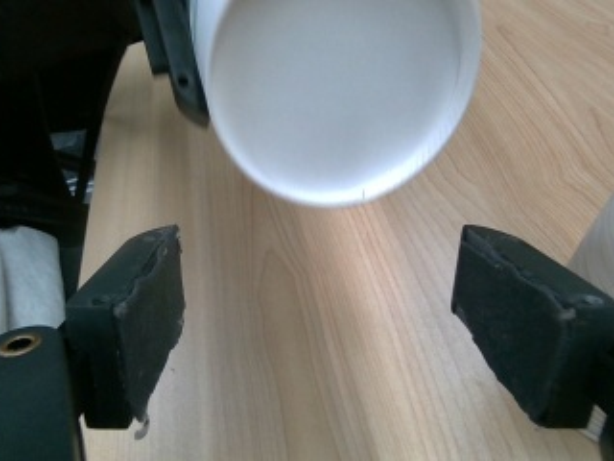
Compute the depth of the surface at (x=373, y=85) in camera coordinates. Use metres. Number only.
0.100

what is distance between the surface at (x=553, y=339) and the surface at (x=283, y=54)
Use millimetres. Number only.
79

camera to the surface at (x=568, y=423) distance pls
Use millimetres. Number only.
73

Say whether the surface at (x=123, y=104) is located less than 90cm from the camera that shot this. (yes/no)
Yes

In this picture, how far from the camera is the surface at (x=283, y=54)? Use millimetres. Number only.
97

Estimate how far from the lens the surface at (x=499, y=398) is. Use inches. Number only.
7.3

